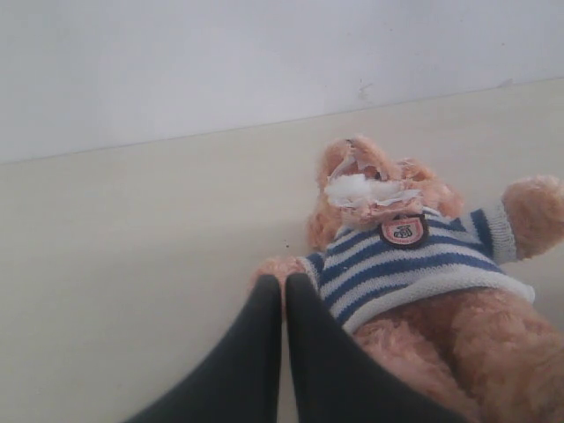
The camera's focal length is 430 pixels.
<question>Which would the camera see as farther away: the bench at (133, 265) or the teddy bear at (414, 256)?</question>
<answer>bench</answer>
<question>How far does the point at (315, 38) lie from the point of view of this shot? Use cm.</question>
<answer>60.7</answer>
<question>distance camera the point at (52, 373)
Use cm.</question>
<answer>33.5</answer>
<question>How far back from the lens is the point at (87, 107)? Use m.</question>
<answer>0.620</answer>
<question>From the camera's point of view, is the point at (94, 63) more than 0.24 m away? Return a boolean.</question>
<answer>True</answer>
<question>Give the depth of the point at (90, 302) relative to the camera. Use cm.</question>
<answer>39.5</answer>
